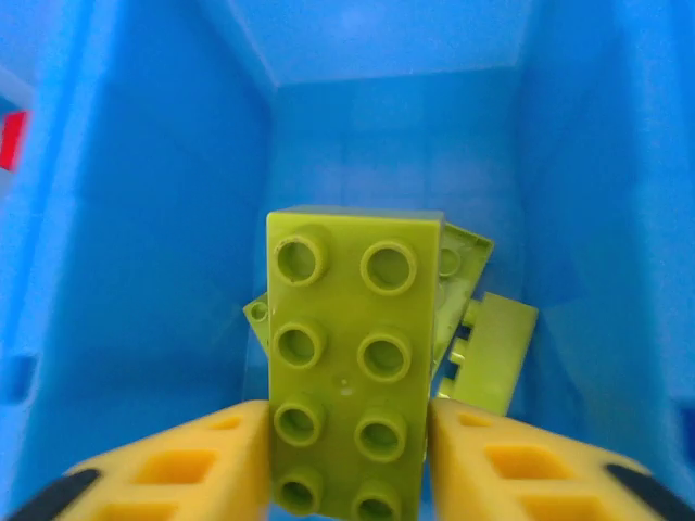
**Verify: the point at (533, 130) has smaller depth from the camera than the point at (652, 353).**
No

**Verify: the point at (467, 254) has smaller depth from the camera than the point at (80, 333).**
No

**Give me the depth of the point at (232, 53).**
Approx. 19.1 cm

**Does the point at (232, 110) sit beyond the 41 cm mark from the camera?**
No

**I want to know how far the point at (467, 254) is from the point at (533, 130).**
Approx. 5.8 cm

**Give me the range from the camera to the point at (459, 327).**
Approx. 17.4 cm

